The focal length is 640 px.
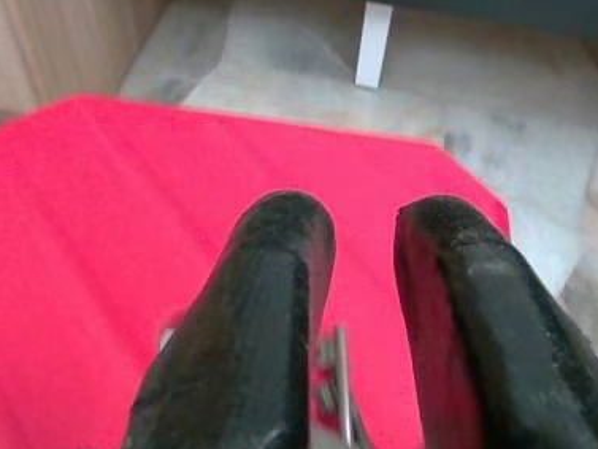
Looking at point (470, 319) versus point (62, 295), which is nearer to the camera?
point (470, 319)

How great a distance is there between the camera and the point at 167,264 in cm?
29.4

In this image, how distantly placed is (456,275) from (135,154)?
285mm

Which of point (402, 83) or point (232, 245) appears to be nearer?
point (232, 245)

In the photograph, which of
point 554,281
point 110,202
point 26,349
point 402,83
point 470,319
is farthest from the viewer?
point 402,83

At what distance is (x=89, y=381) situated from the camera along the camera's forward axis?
0.259 m

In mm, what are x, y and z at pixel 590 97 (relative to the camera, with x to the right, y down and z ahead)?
(488, -213, 1041)

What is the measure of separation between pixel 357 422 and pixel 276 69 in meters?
0.861

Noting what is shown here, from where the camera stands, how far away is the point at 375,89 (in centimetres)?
102.0

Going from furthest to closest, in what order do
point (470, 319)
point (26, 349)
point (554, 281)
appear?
point (554, 281) > point (26, 349) > point (470, 319)

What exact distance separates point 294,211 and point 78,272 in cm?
22.8

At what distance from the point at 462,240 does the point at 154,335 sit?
0.709 ft

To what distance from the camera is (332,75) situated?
103.6 centimetres

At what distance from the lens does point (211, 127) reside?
349mm

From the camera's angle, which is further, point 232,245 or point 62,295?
point 62,295

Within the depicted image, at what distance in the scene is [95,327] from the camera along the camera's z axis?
0.274 m

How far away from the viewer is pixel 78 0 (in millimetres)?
802

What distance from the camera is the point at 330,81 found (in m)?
1.026

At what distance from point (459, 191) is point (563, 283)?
1.877ft

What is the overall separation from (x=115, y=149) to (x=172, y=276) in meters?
0.086

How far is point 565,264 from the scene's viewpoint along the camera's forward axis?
0.844 metres

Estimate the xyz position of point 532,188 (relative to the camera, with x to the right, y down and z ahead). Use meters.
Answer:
(0.339, -0.054, 0.915)

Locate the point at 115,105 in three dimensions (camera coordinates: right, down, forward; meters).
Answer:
(-0.101, -0.066, 0.352)
